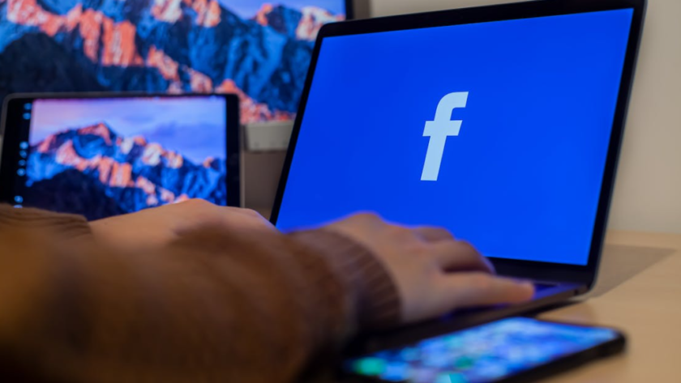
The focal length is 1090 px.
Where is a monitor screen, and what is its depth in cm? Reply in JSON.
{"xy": [466, 130], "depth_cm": 93.9}
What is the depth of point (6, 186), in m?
1.23
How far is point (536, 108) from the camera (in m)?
0.91
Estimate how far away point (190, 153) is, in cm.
123.7
